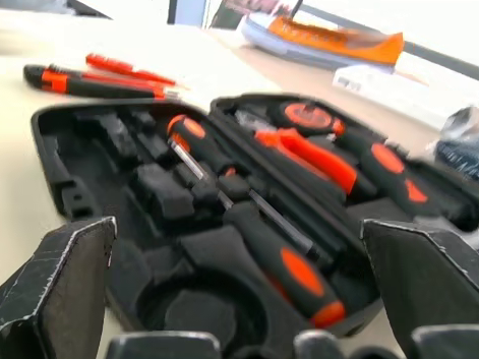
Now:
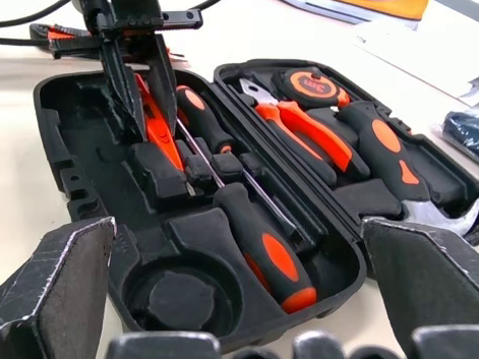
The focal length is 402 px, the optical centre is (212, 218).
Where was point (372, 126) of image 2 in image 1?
[372, 150]
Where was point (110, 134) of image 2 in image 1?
[109, 163]
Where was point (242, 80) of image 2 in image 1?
[239, 112]
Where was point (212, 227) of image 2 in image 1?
[225, 244]
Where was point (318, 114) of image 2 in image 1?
[318, 141]
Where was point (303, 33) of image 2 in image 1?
[288, 77]
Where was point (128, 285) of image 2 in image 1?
[141, 304]
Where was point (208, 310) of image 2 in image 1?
[230, 330]
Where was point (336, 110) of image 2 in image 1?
[334, 137]
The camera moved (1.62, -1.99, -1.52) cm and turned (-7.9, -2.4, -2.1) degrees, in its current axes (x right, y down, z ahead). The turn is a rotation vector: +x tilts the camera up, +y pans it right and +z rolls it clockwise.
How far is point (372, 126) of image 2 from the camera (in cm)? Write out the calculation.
In image 1: (372, 150)
Lens distortion: small
Corrected for the turn = (372, 150) rotated by (7.9, 2.4, 2.1) degrees = (401, 96)
Parallax in y = 96 - 126 = -30 px
Pixels from centre = 96 - 218 = -122 px
Depth = (focal length * move down - pixels from centre * move ahead) / parallax = (402 * (-1.99) - (-122) * (-1.52)) / (-30) = (-799.98 - 185.44) / (-30) = -985.42 / (-30) = 32.8 cm
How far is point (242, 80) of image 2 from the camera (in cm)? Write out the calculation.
In image 1: (239, 112)
Lens distortion: small
Corrected for the turn = (239, 112) rotated by (7.9, 2.4, 2.1) degrees = (263, 51)
Parallax in y = 51 - 80 = -29 px
Pixels from centre = 51 - 218 = -167 px
Depth = (focal length * move down - pixels from centre * move ahead) / parallax = (402 * (-1.99) - (-167) * (-1.52)) / (-29) = (-799.98 - 253.84) / (-29) = -1053.82 / (-29) = 36.3 cm
